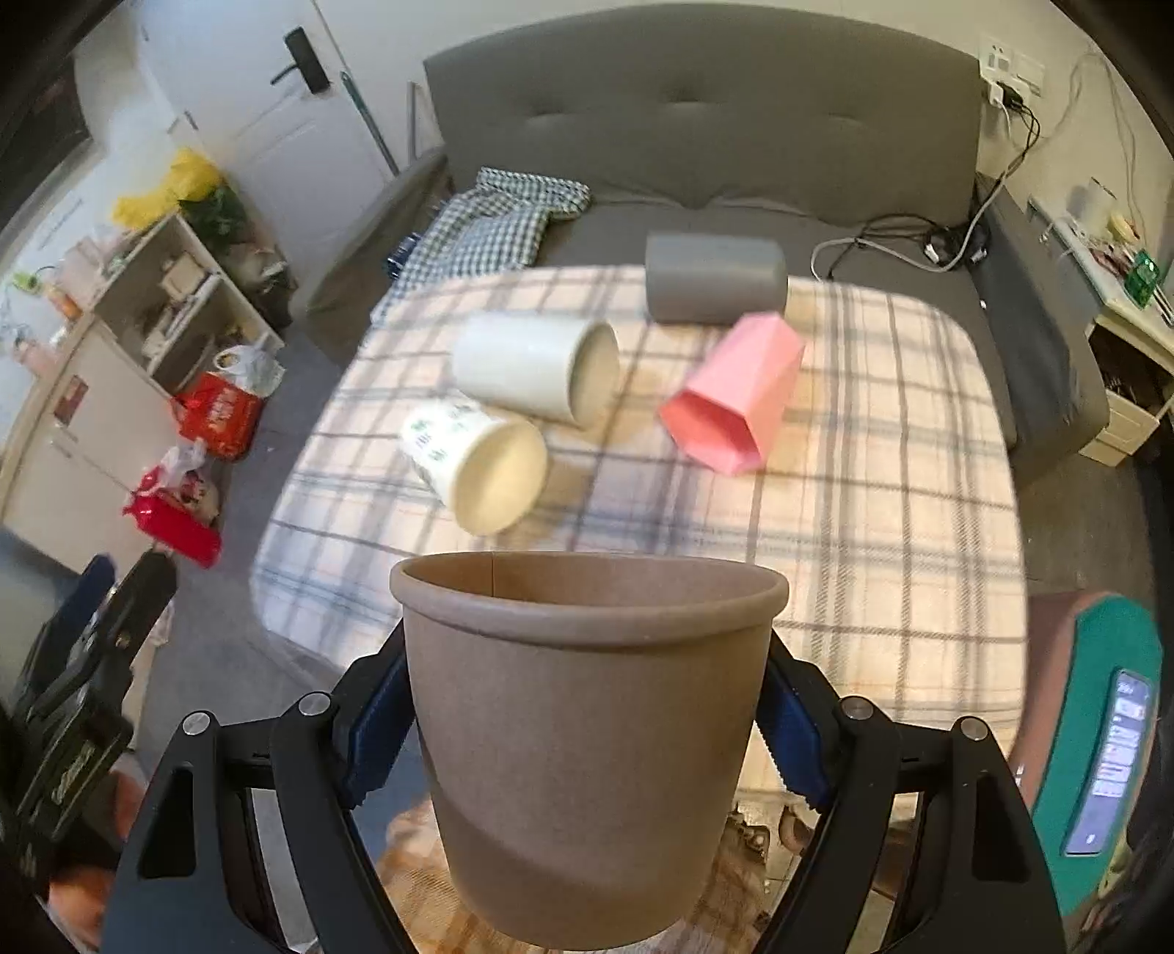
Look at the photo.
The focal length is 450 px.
If someone looked at this image through the back of the sheet, on which side of the plain white cup at column 536, row 367 would they see the grey cup at column 715, row 279, right or left? left
With a dark bar growing down from the image's top, would the brown paper cup at column 587, row 734 stay uncovered longer than the plain white cup at column 536, row 367? yes
From the camera's view, is the claim 'the printed white paper cup at column 477, row 462 is not left of the pink cup at column 734, row 396' mistaken? yes
If the pink cup at column 734, row 396 slid steadily rightward across the picture while the plain white cup at column 536, row 367 stayed put, would their side-to-side gap shrink at first? no
For the grey cup at column 715, row 279 to have a larger x coordinate than the printed white paper cup at column 477, row 462, which way must the x-axis increase across the image: left or right? right
